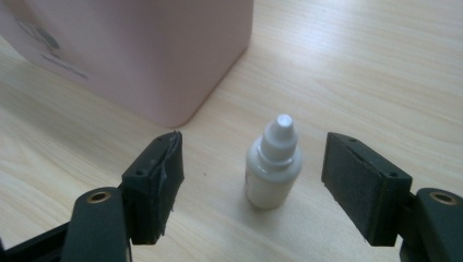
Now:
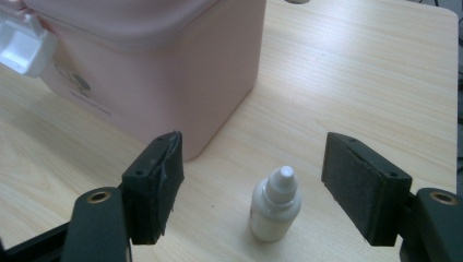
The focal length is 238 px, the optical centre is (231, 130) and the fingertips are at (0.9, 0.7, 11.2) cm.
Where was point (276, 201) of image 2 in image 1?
[273, 158]
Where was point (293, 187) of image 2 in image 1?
[292, 140]
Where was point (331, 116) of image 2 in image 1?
[333, 75]
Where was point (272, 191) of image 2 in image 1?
[268, 146]
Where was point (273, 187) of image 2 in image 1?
[269, 140]
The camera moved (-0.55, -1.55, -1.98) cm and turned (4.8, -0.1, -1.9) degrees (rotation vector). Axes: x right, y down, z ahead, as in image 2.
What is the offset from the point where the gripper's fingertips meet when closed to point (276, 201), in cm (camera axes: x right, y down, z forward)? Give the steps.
Match in image 1: (273, 158)
Lens distortion: small
Corrected for the turn = (273, 158) rotated by (-4.8, 0.1, 1.9) degrees = (273, 180)
Shift in y = 180 − 201 = -21 px
Pixels from centre = 180 − 130 = 50 px
Depth = (focal length × move down − pixels from centre × move ahead) ÷ shift = (238 × (-1.55) − 50 × (-1.98)) ÷ (-21) = (-368.9 − (-99)) ÷ (-21) = -269.9 ÷ (-21) = 12.9 cm
Right of the camera = (x − centre x) × depth ÷ focal length = (276 − 231) × 12.9 ÷ 238 = 2.4 cm
Down from the camera = (y − centre y) × depth ÷ focal length = (201 − 130) × 12.9 ÷ 238 = 3.8 cm
From the fingertips = (right, down, depth) − fingertips = (2.4, 3.8, 12.9) − (0.9, 0.7, 11.2) = (1.5, 3.1, 1.7) cm
Between the fingers? no
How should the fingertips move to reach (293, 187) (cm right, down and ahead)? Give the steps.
Match in image 1: (292, 140)
Lens distortion: small
Corrected for the turn = (292, 140) rotated by (-4.8, 0.1, 1.9) degrees = (292, 162)
Shift in y = 162 − 187 = -25 px
Pixels from centre = 162 − 130 = 32 px
Depth = (focal length × move down − pixels from centre × move ahead) ÷ shift = (238 × (-1.55) − 32 × (-1.98)) ÷ (-25) = (-368.9 − (-63.36)) ÷ (-25) = -305.54 ÷ (-25) = 12.2 cm
Right of the camera = (x − centre x) × depth ÷ focal length = (293 − 231) × 12.2 ÷ 238 = 3.2 cm
Down from the camera = (y − centre y) × depth ÷ focal length = (187 − 130) × 12.2 ÷ 238 = 2.9 cm
From the fingertips = (right, down, depth) − fingertips = (3.2, 2.9, 12.2) − (0.9, 0.7, 11.2) = (2.3, 2.2, 1.0) cm
Between the fingers? no
